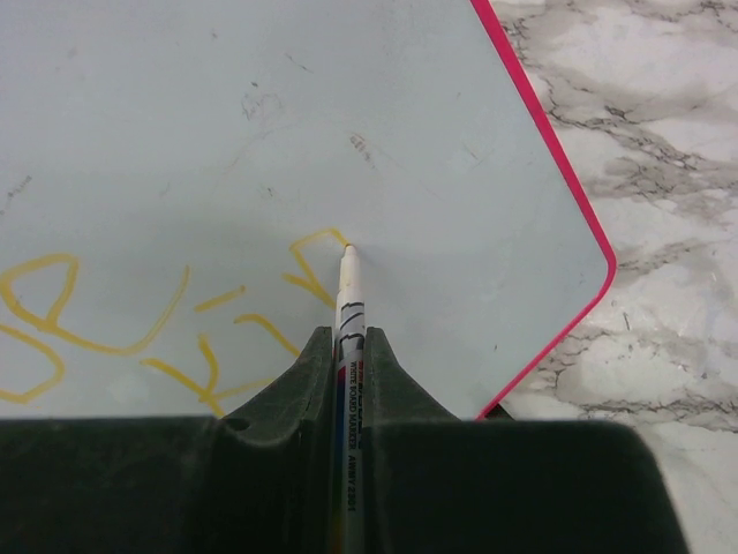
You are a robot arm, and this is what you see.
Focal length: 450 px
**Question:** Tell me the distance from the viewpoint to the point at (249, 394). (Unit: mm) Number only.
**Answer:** 200

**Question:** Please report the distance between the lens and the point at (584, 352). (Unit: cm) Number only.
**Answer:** 30.2

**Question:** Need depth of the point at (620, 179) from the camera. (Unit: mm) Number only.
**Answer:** 306

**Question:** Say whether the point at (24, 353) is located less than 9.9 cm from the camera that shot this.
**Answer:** nope

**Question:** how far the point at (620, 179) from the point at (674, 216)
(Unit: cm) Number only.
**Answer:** 4.1

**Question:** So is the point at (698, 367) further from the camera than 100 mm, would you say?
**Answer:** yep

